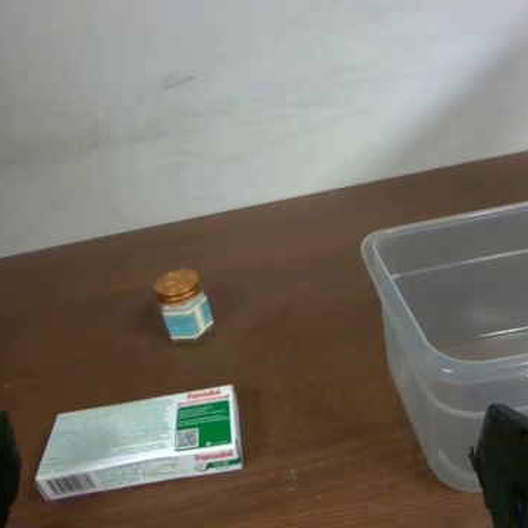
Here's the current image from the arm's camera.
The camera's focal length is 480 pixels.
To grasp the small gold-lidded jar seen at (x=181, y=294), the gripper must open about 0.037 m.
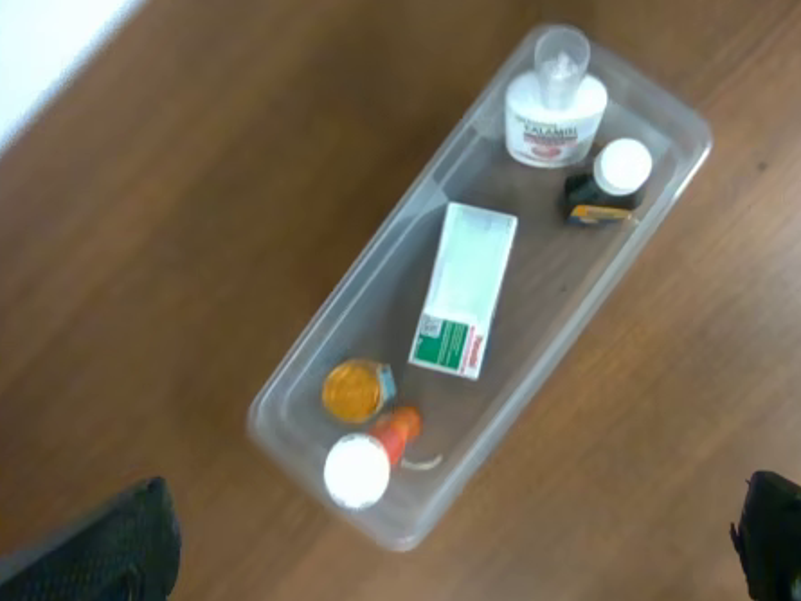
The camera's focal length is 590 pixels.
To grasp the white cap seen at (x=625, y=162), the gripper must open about 0.033 m.
